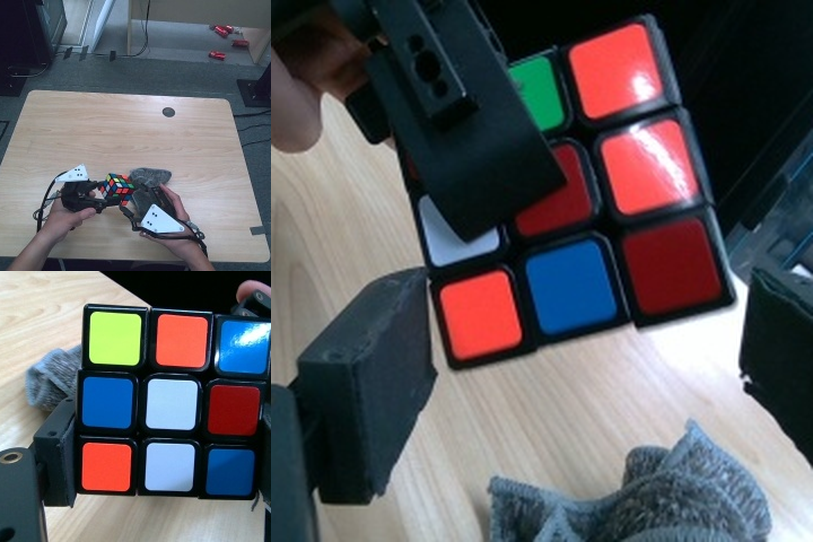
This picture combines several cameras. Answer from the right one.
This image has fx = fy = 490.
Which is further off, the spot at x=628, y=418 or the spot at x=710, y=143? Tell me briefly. The spot at x=710, y=143, by depth.
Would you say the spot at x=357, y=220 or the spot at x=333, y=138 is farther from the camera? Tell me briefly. The spot at x=333, y=138 sits farther back.
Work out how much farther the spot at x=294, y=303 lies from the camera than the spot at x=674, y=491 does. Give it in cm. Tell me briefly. Depth difference is 5.1 cm.
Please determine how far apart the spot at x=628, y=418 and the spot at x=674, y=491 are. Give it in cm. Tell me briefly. Around 9.9 cm, point to point.
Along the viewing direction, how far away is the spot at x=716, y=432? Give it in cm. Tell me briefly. Looks like 28.9 cm.
